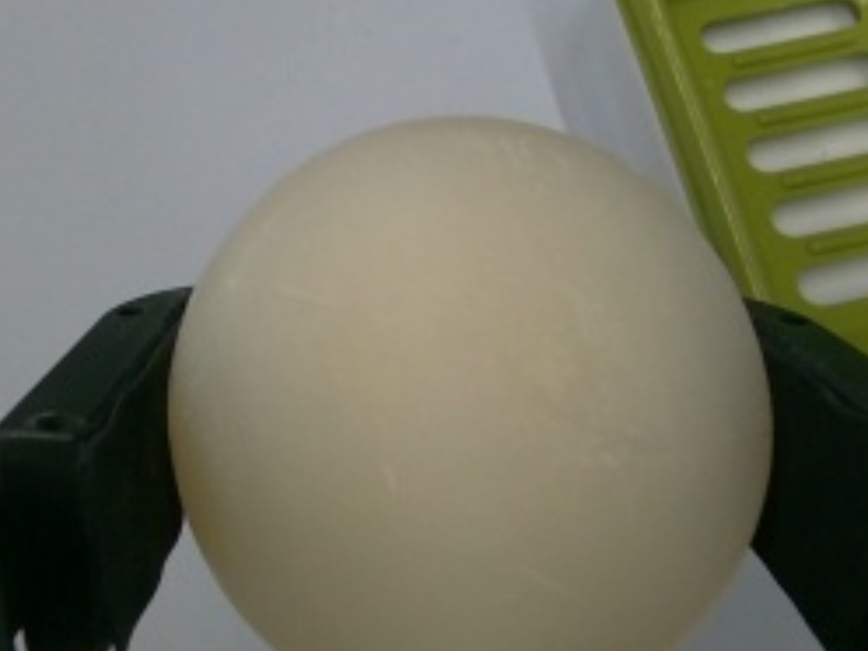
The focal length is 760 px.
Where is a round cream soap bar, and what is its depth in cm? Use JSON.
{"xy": [470, 411], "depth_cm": 7.0}
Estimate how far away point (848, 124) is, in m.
0.190
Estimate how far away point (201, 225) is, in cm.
20.2
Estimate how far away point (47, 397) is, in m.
0.072
